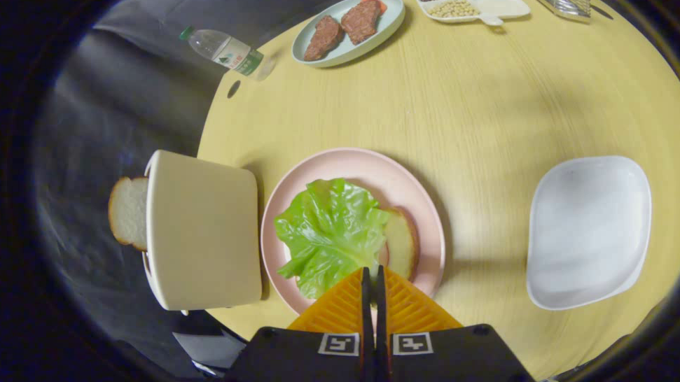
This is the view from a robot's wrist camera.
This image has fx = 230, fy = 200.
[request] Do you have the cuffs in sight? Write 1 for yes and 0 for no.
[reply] 0
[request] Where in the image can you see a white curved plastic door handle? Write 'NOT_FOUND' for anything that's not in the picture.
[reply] NOT_FOUND
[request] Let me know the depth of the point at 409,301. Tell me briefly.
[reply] It's 9.9 cm away.
